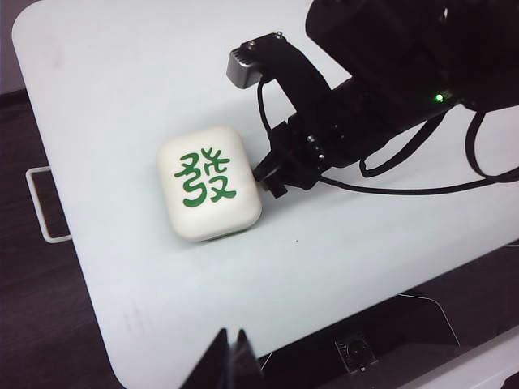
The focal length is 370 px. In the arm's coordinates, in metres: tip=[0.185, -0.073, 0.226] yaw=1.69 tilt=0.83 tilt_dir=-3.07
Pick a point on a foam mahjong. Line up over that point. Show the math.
Foam mahjong: pixel (210, 185)
Spot straight below the gripper: (239, 324)
Offset right in the picture ≈ -0.032 m
Offset up in the picture ≈ 0.120 m
Picture right, in the arm's axes = (cos(yaw), sin(yaw)) = (cos(1.69), sin(1.69)) = (-0.119, 0.993)
Picture up, in the arm's axes = (-sin(yaw), cos(yaw)) = (-0.993, -0.119)
Move = offset right * picture right + offset up * picture up = -0.032 * (-0.119, 0.993) + 0.120 * (-0.993, -0.119) = (-0.115, -0.046) m
Goal = tip + move = (0.185, -0.073) + (-0.115, -0.046) = (0.070, -0.119) m
Distance to move = sqrt((-0.115)^2 + (-0.046)^2) = 0.124 m
Lined up already (within 0.02 m)? 0.124 >= 0.02, so no
